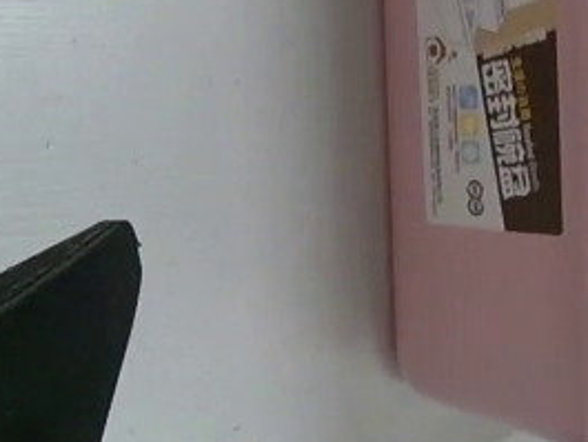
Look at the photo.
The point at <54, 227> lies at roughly 0.332 m from the camera.
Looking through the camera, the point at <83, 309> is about 0.133 m away.
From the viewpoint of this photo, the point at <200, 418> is 0.394 m away.
